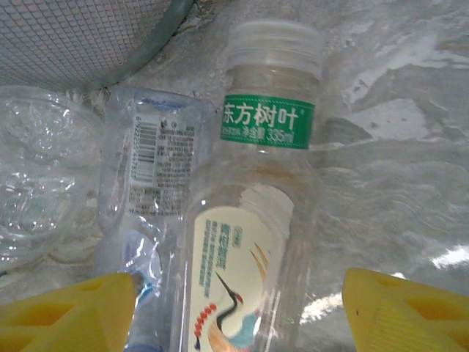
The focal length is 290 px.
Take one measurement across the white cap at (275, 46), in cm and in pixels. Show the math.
Physical size ≈ 3.9 cm
Edge pixels: (229, 42), (322, 51)
Size in the image = √((322 − 229)² + (51 − 42)²) = 93 px
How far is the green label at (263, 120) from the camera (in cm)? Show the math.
Physical size ≈ 3.6 cm
Edge pixels: (223, 115), (310, 126)
Size in the image = √((310 − 223)² + (126 − 115)²) = 88 px
Depth = focal length × physical size ÷ size in the image = 290 × 3.6 ÷ 88 = 11.9 cm
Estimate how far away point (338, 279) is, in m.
0.156
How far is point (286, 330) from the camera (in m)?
0.170
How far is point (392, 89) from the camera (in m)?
0.136
